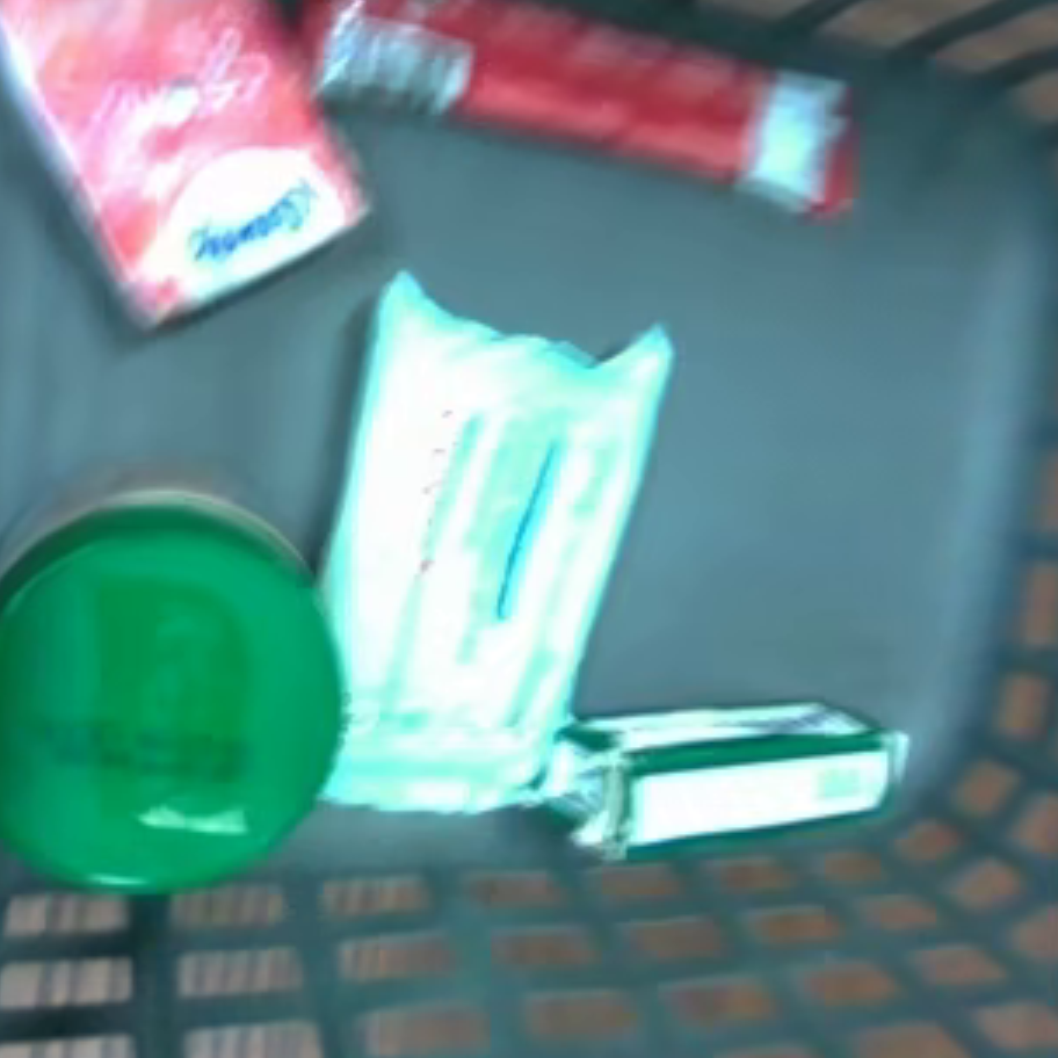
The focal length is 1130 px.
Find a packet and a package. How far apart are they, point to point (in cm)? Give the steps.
Packet: pixel (426, 43), depth: about 26.3 cm
Package: pixel (502, 440), depth: about 26.4 cm
Gap across the image: about 9.4 cm
Depth gap = 26.4 - 26.3 = 0.1 cm
Straight-line distance = sqrt(gap across the image^2 + depth gap^2) = sqrt(9.4^2 + 0.1^2) = 9.4 cm
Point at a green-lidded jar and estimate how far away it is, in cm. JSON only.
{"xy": [154, 673], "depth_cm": 18.9}
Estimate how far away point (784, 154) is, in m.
0.301
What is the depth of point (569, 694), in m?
0.292
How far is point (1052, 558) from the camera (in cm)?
33.0
